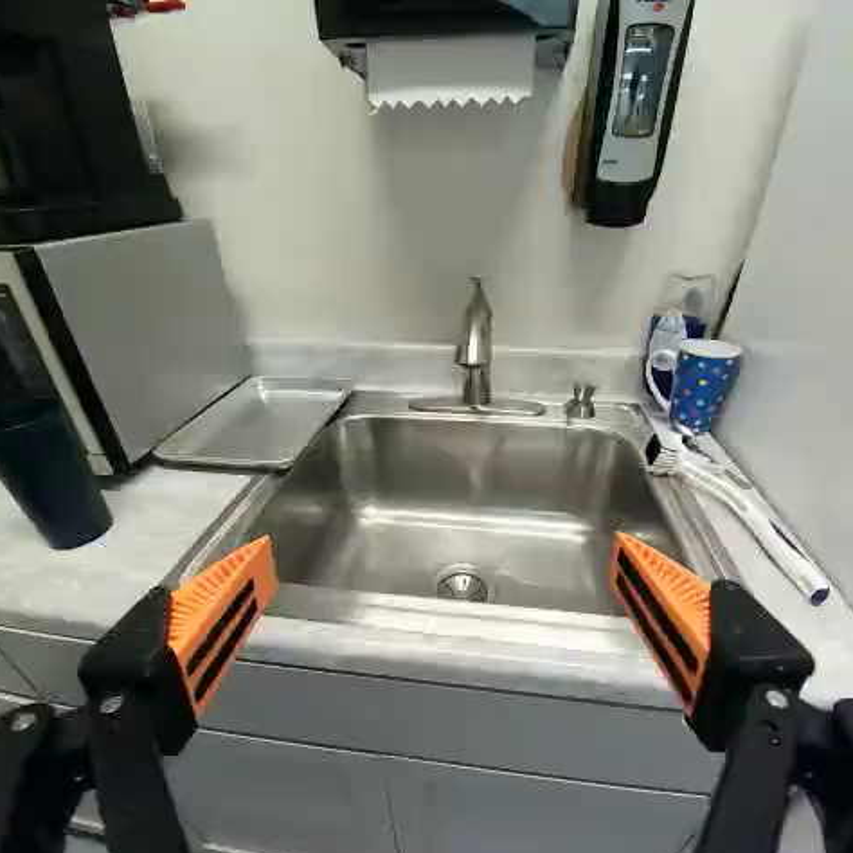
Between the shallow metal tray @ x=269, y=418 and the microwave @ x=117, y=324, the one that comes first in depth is the microwave.
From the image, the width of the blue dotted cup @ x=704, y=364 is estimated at 137 millimetres.
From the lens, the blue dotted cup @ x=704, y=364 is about 648 millimetres away.
